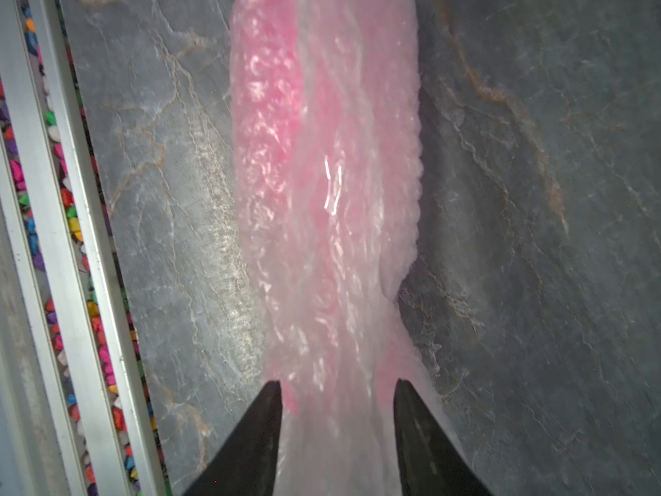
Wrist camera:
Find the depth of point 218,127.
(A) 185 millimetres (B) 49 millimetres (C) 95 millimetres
(A)
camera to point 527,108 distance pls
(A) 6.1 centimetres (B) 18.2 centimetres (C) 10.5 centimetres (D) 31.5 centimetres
(B)
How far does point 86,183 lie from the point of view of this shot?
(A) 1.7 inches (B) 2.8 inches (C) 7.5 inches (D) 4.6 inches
(C)
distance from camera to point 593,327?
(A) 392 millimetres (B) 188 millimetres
(B)
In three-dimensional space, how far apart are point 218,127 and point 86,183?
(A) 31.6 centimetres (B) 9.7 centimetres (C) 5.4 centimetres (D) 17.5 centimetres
(B)
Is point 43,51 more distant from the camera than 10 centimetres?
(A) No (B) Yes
(B)
